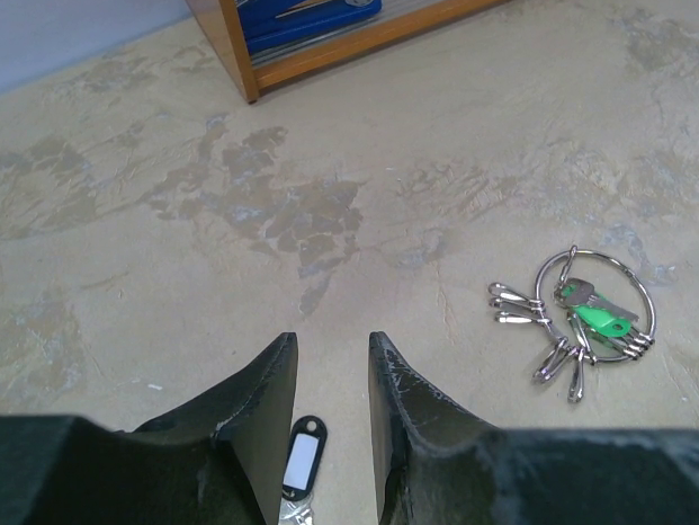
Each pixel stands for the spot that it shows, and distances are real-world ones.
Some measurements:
Query: distance between the spot at (665,426) and the spot at (251,190)? No need to be exact.
Result: 13 in
Query: what depth is the spot at (665,426) at
No need to be exact.
Result: 10 in
Query: Compare the depth of the spot at (412,91) and the spot at (552,224). Which is farther?
Result: the spot at (412,91)
